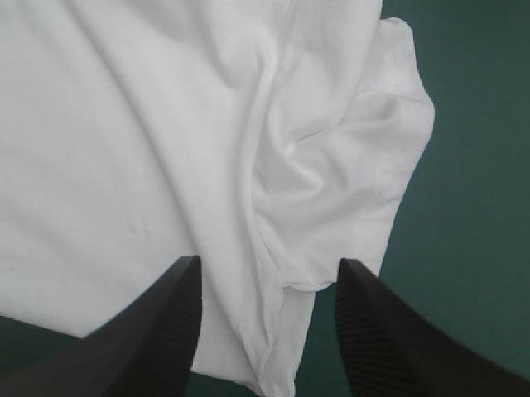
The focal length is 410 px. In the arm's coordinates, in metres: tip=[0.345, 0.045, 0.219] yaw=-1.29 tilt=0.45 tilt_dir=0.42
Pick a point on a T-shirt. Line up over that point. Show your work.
T-shirt: at (249, 136)
Going straight down, the gripper lands at: (279, 248)
Offset right in the picture ≈ -0.020 m
Offset up in the picture ≈ 0.070 m
Picture right, in the arm's axes = (cos(yaw), sin(yaw)) = (cos(-1.29), sin(-1.29)) = (0.277, -0.961)
Picture up, in the arm's axes = (-sin(yaw), cos(yaw)) = (0.961, 0.277)
Move = offset right × picture right + offset up × picture up = -0.020 × (0.277, -0.961) + 0.070 × (0.961, 0.277) = (0.062, 0.039) m
Target = tip + move = (0.345, 0.045) + (0.062, 0.039) = (0.407, 0.084) m
Length of the move = √(0.062² + 0.039²) = 0.073 m
Lined up to begin with (within 0.02 m)? 0.073 ≥ 0.02, so no
